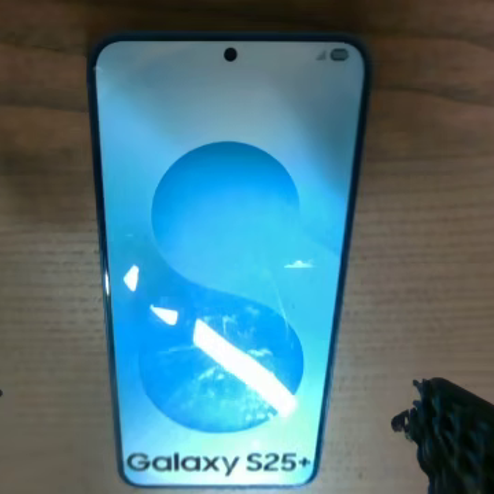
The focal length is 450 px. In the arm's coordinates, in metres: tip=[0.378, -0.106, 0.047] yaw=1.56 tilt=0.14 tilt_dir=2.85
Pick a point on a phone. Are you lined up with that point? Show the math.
Phone: at (228, 110)
Where the gripper would land: (185, 305)
Error right in the picture: about 0.011 m
Error up in the picture: about 0.059 m
Picture right, in the arm's axes = (cos(yaw), sin(yaw)) = (cos(1.56), sin(1.56)) = (0.011, 1.000)
Picture up, in the arm's axes = (-sin(yaw), cos(yaw)) = (-1.000, 0.011)
Move = error right * picture right + error up * picture up = 0.011 * (0.011, 1.000) + 0.059 * (-1.000, 0.011) = (-0.059, 0.012) m
New position = tip + move = (0.378, -0.106) + (-0.059, 0.012) = (0.319, -0.094) m
Distance to move = sqrt((-0.059)^2 + 0.012^2) = 0.060 m
Lined up (within 0.02 m)? 0.060 >= 0.02, so no
